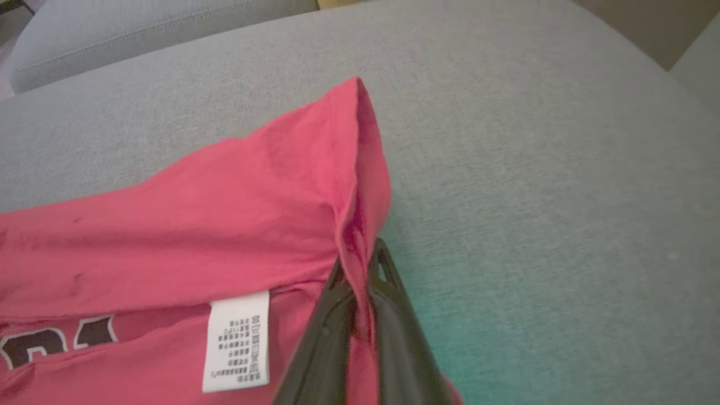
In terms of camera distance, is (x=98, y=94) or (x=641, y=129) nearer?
(x=641, y=129)

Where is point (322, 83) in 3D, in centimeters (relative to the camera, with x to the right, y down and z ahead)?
(-3.1, -11.4, 22.2)

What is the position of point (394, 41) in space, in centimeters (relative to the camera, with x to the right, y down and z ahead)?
(3.1, -16.7, 24.8)

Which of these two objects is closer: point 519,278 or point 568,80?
point 519,278

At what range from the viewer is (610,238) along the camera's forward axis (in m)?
0.148

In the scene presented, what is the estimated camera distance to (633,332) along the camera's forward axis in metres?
0.128

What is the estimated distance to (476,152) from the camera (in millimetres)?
179

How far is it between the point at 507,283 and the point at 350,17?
0.970 ft

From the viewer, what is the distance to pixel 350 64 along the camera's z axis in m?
0.233

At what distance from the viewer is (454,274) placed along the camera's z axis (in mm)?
147

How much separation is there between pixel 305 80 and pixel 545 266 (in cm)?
21.6

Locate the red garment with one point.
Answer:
(225, 225)

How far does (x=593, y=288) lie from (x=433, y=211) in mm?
89

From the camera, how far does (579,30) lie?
0.815 ft

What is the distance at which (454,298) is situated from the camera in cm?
14.2

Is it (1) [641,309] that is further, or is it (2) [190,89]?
(2) [190,89]

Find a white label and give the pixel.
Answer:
[236,340]

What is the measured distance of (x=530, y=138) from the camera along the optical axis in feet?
0.599
